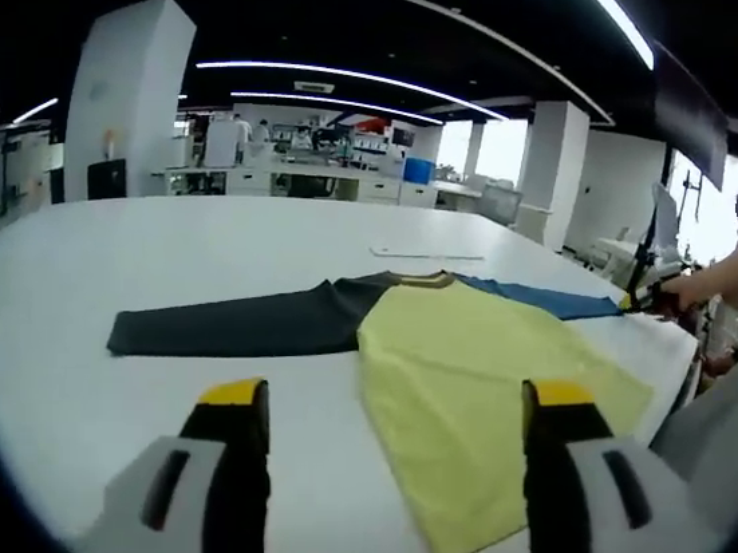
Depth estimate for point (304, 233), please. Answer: Approximately 68 centimetres
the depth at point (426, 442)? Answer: Approximately 20 centimetres
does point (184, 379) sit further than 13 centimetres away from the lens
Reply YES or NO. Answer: YES
